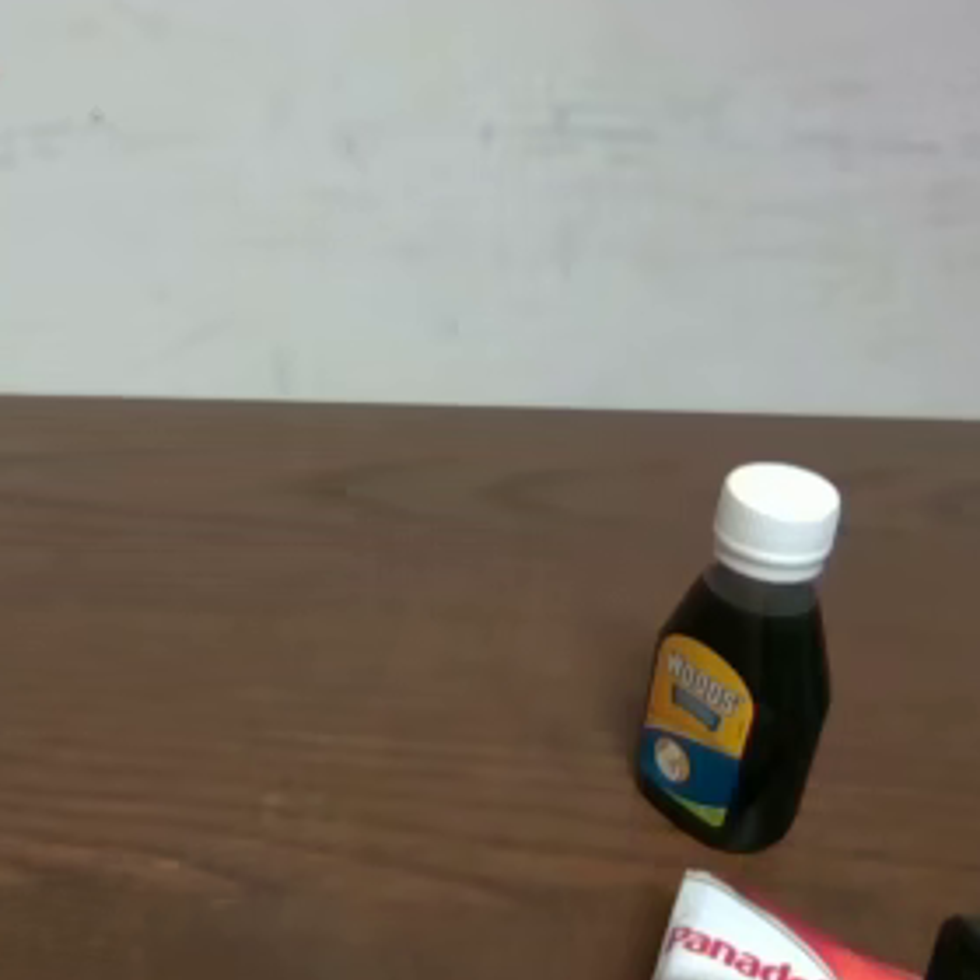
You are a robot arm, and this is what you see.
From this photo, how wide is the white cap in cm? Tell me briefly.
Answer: A grasp on the white cap requires a jaw opening of about 3 centimeters.
